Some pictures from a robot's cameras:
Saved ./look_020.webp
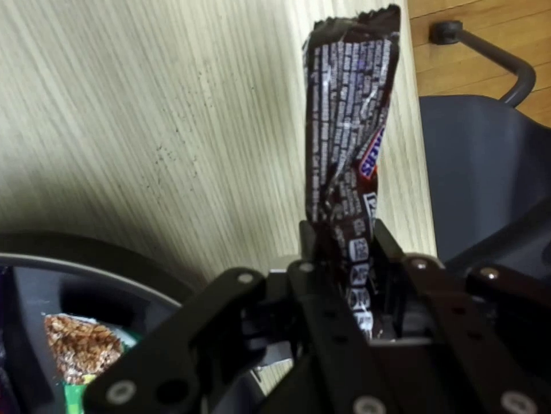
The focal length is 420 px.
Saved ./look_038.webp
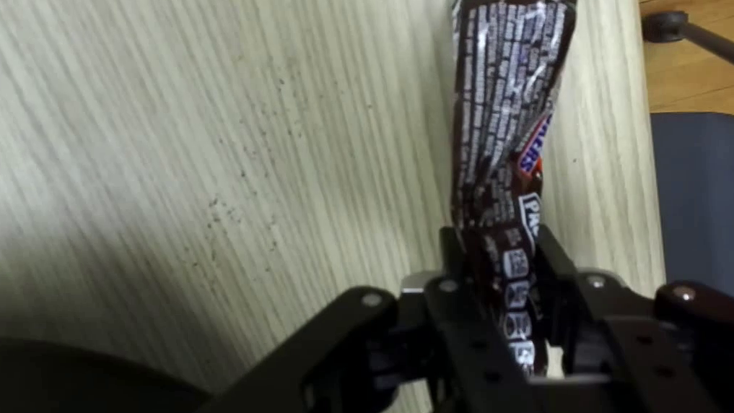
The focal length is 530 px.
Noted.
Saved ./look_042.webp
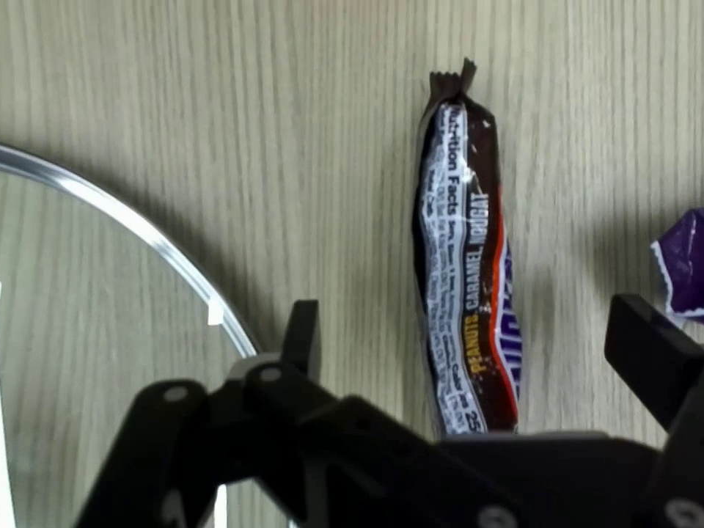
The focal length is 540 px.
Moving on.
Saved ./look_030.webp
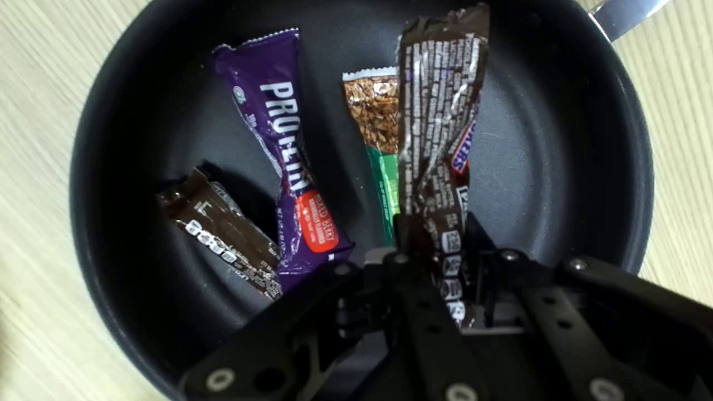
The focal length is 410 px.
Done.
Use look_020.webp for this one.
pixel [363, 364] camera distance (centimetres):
8.0
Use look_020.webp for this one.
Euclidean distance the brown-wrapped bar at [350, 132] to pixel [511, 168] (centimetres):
54.5
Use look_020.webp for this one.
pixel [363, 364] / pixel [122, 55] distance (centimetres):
19.1
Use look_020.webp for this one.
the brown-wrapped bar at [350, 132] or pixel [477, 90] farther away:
pixel [477, 90]
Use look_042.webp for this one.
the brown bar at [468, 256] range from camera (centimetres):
16.7
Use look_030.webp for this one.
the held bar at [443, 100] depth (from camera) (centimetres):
13.7
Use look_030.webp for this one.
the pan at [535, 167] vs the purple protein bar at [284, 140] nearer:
purple protein bar
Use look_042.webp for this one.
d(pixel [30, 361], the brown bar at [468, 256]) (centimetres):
16.0
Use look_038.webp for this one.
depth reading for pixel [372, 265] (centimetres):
18.9
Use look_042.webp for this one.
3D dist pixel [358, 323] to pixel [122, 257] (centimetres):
8.8
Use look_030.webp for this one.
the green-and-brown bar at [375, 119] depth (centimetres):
22.0
